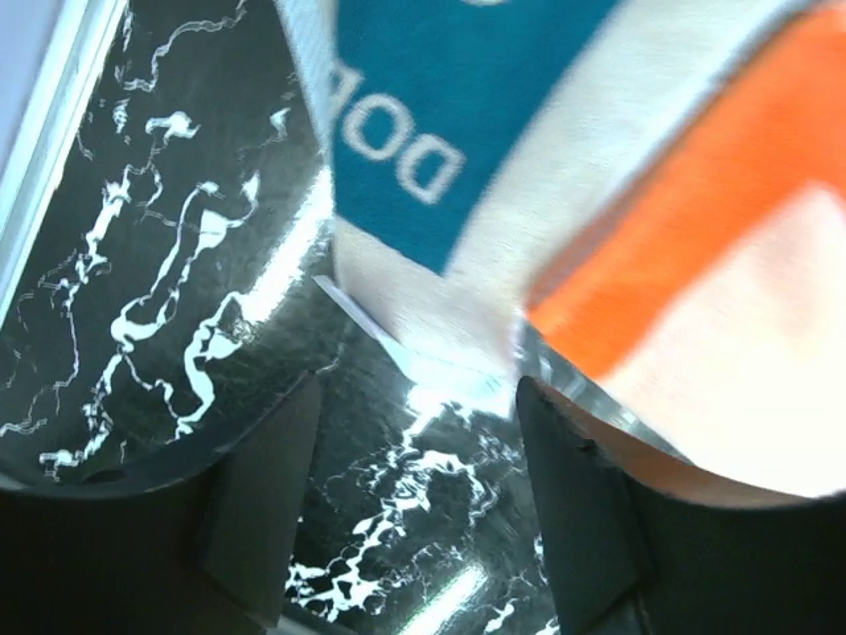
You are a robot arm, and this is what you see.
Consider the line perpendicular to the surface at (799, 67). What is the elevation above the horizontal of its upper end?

Approx. 70 deg

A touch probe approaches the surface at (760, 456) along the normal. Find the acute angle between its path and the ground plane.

Approx. 83 deg

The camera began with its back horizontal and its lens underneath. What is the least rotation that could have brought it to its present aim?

Approx. 21 deg

